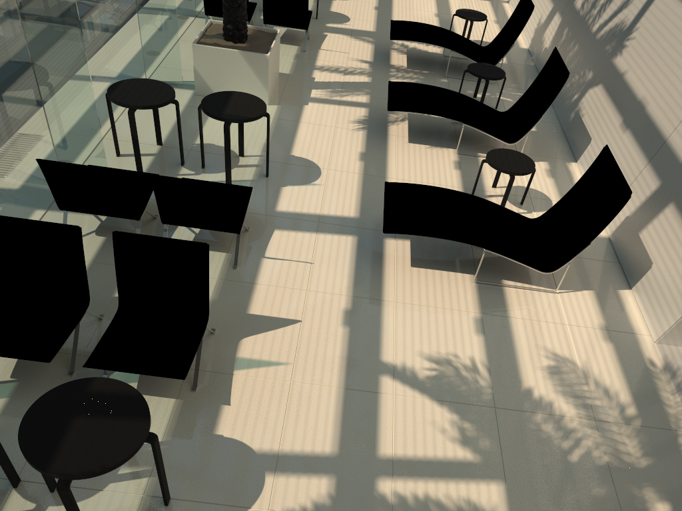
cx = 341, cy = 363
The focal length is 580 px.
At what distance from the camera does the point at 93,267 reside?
526cm

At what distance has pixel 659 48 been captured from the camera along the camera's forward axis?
21.8 ft

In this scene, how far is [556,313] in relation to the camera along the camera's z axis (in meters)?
5.55

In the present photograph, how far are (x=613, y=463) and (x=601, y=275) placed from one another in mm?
2445

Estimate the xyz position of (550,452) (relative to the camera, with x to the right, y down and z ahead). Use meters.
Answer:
(1.59, 0.67, 4.40)

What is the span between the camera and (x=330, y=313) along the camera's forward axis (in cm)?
520

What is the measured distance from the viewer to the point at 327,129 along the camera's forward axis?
7.63 metres

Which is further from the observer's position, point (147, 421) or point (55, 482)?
point (55, 482)

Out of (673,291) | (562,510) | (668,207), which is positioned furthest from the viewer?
(668,207)

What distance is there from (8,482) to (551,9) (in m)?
11.1

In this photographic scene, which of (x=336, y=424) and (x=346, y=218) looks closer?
(x=336, y=424)

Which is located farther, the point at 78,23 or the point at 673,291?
the point at 673,291

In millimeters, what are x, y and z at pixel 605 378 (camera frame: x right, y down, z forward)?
(2280, 134, 5012)

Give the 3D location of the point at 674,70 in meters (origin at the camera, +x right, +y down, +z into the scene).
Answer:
(3.60, -3.16, 6.26)

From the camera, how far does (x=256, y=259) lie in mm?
5600

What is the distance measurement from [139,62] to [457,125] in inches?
172

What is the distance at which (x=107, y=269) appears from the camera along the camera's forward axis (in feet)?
17.3

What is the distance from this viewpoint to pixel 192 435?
4.15 metres

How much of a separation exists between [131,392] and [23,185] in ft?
10.1

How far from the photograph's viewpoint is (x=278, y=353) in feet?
15.7

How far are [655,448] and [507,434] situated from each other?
1178 millimetres

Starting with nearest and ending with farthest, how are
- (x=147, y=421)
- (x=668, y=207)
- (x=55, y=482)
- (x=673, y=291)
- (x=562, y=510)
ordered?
(x=147, y=421) → (x=55, y=482) → (x=562, y=510) → (x=673, y=291) → (x=668, y=207)

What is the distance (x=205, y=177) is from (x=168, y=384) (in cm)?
306
